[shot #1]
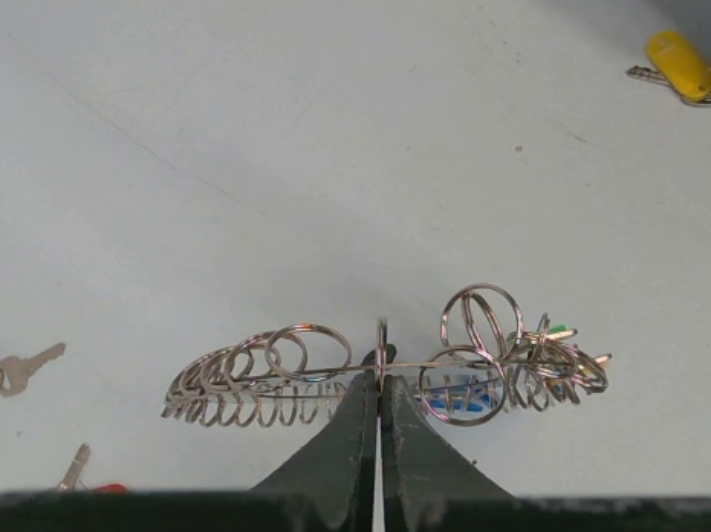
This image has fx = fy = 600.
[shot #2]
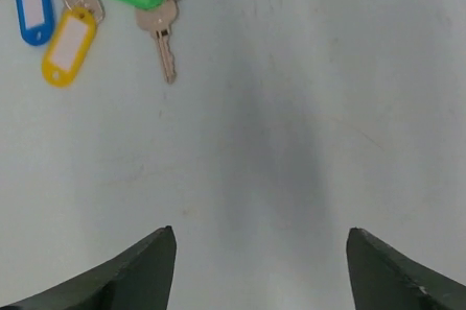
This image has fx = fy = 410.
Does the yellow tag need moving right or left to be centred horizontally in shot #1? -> Left.
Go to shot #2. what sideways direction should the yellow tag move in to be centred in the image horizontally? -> Right.
